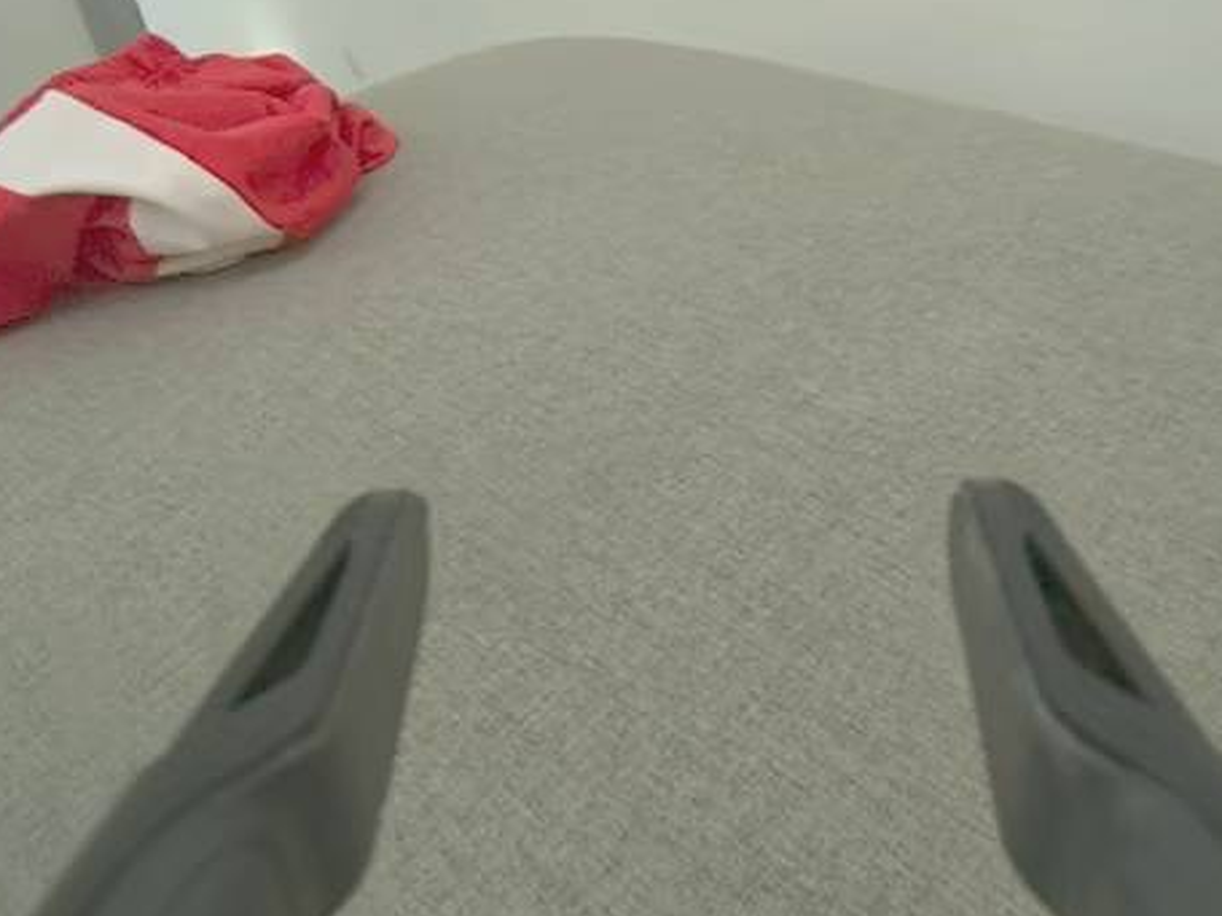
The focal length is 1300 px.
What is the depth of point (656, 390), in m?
0.33
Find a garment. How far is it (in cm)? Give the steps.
Location: (170, 165)
Endpoints: (51, 82), (106, 284)
Size in pixels = sqrt((106 - 51)^2 + (284 - 82)^2) = 209 px
Actual size: about 6.3 cm
Depth = focal length * actual size / size in pixels = 1300 * 6.3 / 209 = 39.2 cm
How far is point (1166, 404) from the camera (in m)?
0.30
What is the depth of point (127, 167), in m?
0.39
